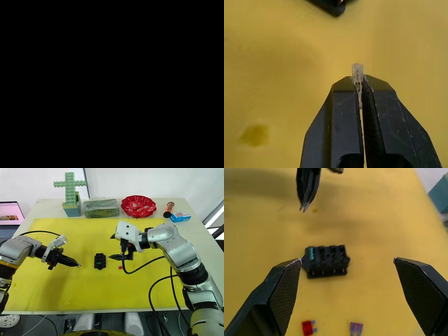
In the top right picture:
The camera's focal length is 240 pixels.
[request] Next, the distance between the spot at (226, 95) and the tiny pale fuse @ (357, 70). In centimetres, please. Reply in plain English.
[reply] Straight-line distance, the spot at (226, 95) to the tiny pale fuse @ (357, 70): 6.3cm.
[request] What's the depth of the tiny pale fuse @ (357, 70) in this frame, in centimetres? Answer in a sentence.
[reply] The z-distance from the camera to the tiny pale fuse @ (357, 70) is 9.7cm.
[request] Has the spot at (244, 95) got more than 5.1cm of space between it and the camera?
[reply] Yes.
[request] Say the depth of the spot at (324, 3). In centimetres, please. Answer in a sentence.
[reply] The depth at the spot at (324, 3) is 14.4cm.
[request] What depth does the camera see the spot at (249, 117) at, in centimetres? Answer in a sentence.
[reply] Relative to the camera, the spot at (249, 117) sits at a depth of 11.5cm.
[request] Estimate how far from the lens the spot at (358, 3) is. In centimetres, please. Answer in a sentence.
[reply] In this image, the depth of the spot at (358, 3) is roughly 17.4cm.
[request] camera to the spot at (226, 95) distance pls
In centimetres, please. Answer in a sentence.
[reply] The spot at (226, 95) lies at roughly 11.1cm from the camera.
